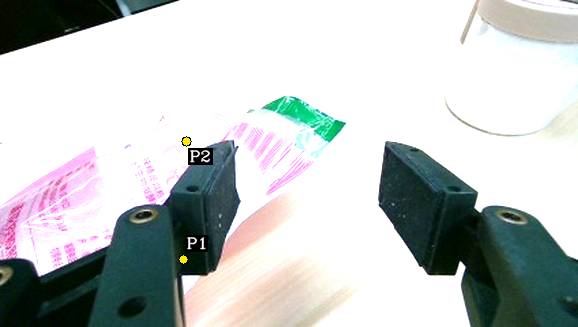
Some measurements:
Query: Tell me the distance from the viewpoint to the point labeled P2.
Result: 16.4 centimetres
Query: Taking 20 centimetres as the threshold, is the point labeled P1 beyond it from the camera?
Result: Nope
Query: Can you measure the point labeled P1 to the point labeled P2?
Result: 9.9 centimetres
